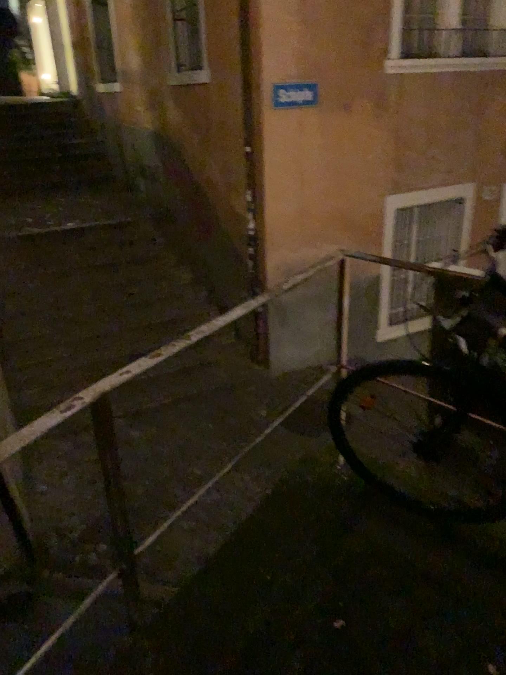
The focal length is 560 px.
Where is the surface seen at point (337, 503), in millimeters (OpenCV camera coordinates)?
(322, 652, 2092)

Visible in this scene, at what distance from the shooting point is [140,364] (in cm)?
117

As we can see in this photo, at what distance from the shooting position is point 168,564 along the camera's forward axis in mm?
3531

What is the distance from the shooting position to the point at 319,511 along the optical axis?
6.74ft

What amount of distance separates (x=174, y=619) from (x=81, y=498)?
9.65ft

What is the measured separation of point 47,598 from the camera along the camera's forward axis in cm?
312

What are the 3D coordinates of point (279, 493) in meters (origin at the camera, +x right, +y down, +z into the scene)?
(0.10, 0.62, 2.12)

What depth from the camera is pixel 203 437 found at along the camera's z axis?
16.3ft

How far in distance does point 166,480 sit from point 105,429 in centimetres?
352

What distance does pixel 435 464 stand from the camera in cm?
196

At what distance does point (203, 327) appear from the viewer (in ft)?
4.42

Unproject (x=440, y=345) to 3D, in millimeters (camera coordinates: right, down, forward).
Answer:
(573, 47, 1694)

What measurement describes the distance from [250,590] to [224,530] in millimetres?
2162

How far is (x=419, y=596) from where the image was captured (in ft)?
5.50

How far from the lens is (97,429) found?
114 cm
